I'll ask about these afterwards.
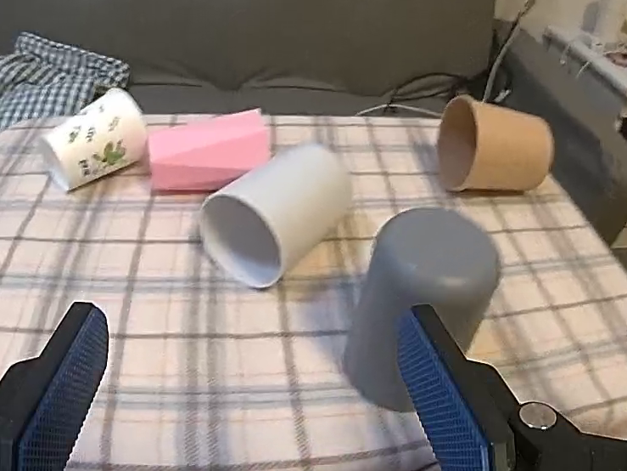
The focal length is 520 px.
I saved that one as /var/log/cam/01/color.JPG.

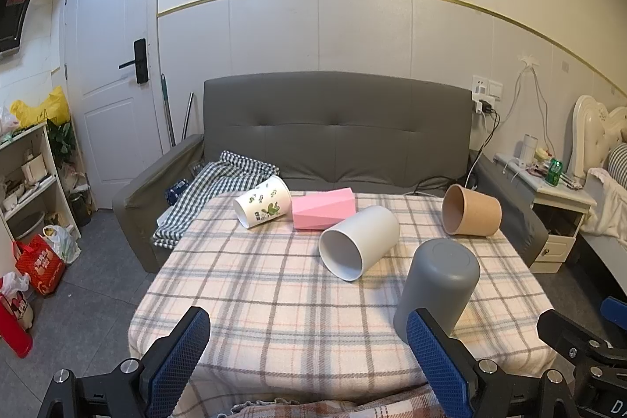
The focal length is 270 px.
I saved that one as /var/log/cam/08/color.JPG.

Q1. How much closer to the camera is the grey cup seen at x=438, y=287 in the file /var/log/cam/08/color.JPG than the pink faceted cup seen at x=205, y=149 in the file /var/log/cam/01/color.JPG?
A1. 20.6 centimeters

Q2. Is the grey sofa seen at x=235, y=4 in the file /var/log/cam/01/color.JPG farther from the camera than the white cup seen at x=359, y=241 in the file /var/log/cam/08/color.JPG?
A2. yes

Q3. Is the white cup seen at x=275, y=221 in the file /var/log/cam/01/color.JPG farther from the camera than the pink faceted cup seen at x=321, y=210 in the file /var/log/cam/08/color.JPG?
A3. no

